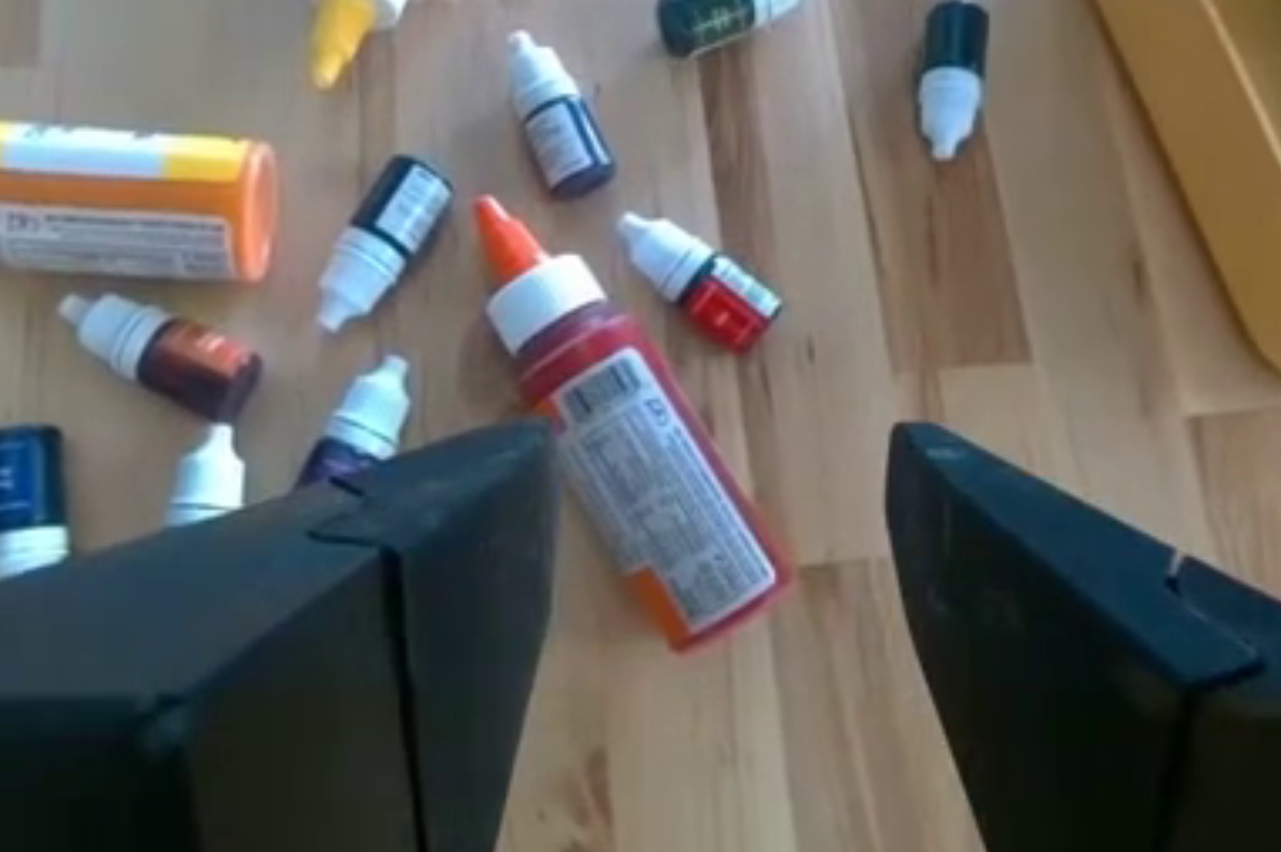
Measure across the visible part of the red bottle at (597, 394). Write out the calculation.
True span ≈ 12.2 cm
Edge pixels: (478, 201), (741, 626)
Apparent span = √((741 - 478)² + (626 - 201)²) = 500 px
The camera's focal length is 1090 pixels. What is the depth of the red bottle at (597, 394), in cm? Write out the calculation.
Depth = focal length × true span / apparent span = 1090 × 12.2 / 500 = 26.6 cm
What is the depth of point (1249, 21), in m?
0.362
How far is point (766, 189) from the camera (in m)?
0.316
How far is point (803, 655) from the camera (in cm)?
28.0
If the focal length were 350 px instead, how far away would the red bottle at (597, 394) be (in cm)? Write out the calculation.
Depth = focal length × true span / apparent span = 350 × 12.2 / 500 = 8.5 cm
